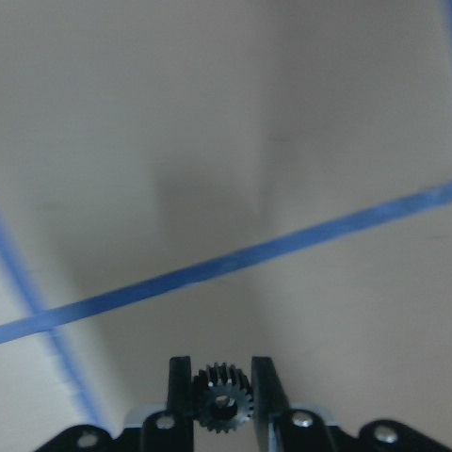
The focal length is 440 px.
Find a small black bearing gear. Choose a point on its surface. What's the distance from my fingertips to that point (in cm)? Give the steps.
Where the fingertips would meet: pixel (220, 384), depth ≈ 16.0 cm
Small black bearing gear: pixel (223, 397), depth ≈ 15.3 cm
Ahead = object depth − fingertip depth = 15.3 − 16.0 = -0.7 cm
Right of the fingertips ≈ 0.0 cm
Down from the fingertips ≈ 0.2 cm
Distance = √(ahead² + right² + down²) = √((-0.7)² + 0.0² + 0.2²) = 0.7 cm
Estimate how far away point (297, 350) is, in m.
0.242
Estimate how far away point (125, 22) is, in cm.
19.4
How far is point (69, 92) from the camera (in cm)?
20.1
